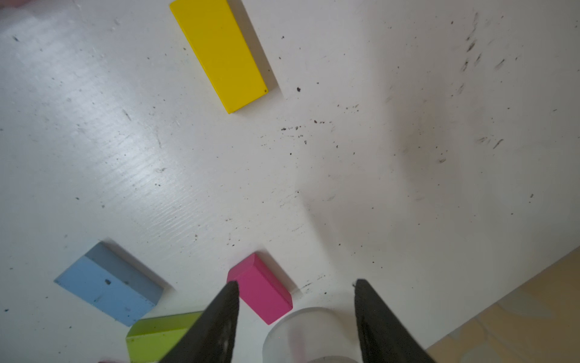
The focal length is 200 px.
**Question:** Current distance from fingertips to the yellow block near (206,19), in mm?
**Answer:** 148 millimeters

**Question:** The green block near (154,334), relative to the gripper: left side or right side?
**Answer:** left

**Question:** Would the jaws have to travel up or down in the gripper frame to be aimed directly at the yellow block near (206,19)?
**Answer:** up

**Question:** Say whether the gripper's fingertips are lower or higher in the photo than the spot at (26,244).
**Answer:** lower

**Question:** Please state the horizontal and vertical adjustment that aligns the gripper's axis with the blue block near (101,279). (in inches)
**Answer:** left by 5.4 inches, down by 1.4 inches

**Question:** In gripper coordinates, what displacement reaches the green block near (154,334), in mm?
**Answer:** left by 116 millimeters, down by 94 millimeters, forward by 32 millimeters

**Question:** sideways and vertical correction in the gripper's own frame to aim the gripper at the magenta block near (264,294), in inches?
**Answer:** left by 1.0 inches, down by 2.9 inches

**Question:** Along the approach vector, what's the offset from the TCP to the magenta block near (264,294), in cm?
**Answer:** 5.3 centimeters

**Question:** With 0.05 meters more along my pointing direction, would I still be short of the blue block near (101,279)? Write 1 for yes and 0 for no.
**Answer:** 0

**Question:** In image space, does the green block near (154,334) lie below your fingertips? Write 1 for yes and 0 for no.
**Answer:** 1

